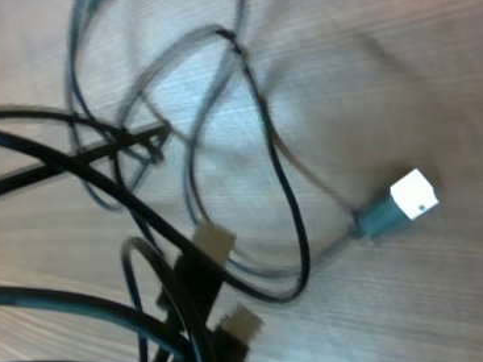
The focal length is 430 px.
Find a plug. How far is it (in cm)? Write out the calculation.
Location: (409, 199)
Edges: (359, 233), (429, 184)
Size in the image = sqrt((429 - 359)^2 + (233 - 184)^2) = 85 px
Physical size ≈ 3.4 cm
Distance = focal length * physical size / size in the image = 430 * 3.4 / 85 = 17.2 cm
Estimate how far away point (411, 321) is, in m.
0.179
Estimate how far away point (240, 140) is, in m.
0.216
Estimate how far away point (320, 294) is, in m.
0.203
